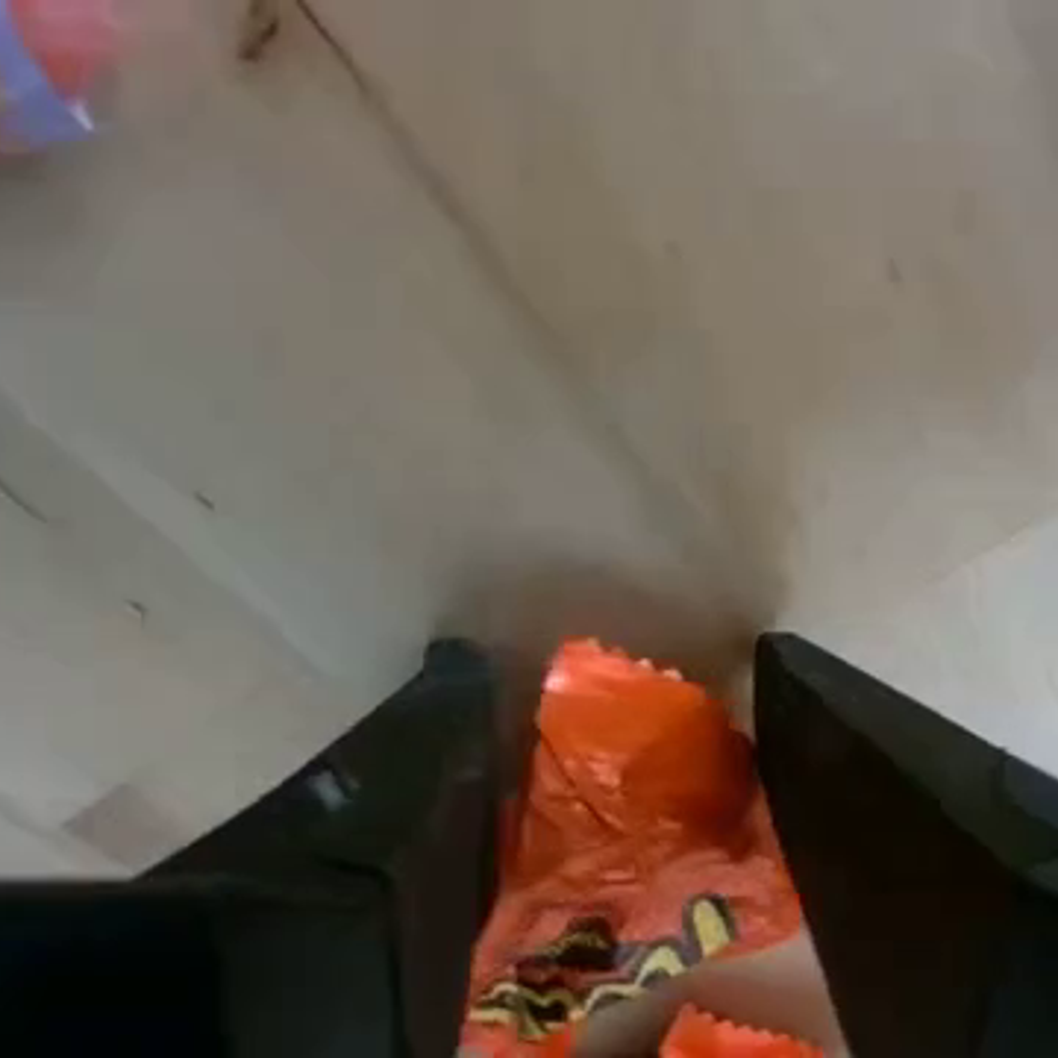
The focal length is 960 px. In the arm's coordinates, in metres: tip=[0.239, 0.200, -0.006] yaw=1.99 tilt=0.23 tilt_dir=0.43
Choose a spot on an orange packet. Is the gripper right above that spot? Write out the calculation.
Orange packet: at (609, 809)
Spot straight below the gripper: (651, 684)
Error right in the image ≈ -0.005 m
Error up in the image ≈ -0.003 m
Image right, in the arm's axes = (cos(yaw), sin(yaw)) = (cos(1.99), sin(1.99)) = (-0.407, 0.913)
Image up, in the arm's axes = (-sin(yaw), cos(yaw)) = (-0.913, -0.407)
Move = error right × image right + error up × image up = -0.005 × (-0.407, 0.913) + (-0.003) × (-0.913, -0.407) = (0.005, -0.003) m
Target = tip + move = (0.239, 0.200) + (0.005, -0.003) = (0.244, 0.197) m
Length of the move = √(0.005² + (-0.003)²) = 0.006 m
Lined up (within 0.02 m)? 0.006 < 0.02, so yes
